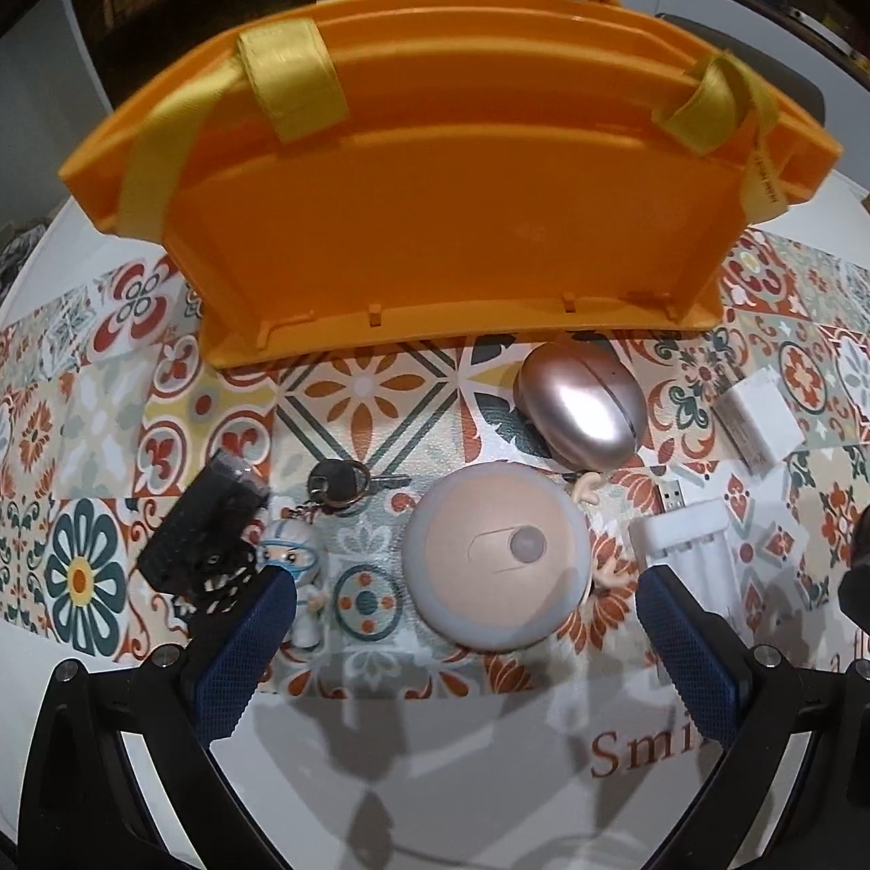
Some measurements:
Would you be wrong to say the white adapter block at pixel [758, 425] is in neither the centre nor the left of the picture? No.
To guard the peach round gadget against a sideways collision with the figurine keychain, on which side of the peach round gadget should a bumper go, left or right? Left.
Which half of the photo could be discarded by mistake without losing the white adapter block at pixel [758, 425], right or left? Left.
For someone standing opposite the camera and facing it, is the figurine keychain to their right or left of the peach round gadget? Right.
